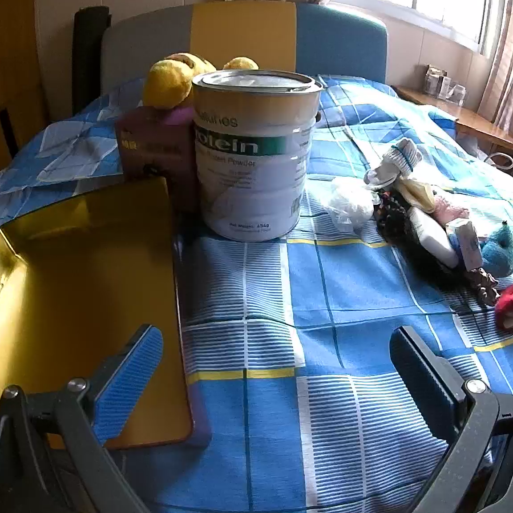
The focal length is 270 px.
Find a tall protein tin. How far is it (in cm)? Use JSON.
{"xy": [253, 157], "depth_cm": 22.8}
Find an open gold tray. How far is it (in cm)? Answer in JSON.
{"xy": [55, 291], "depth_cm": 22.7}
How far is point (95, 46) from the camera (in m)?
0.70
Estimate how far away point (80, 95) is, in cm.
79.6
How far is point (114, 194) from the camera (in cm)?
28.5
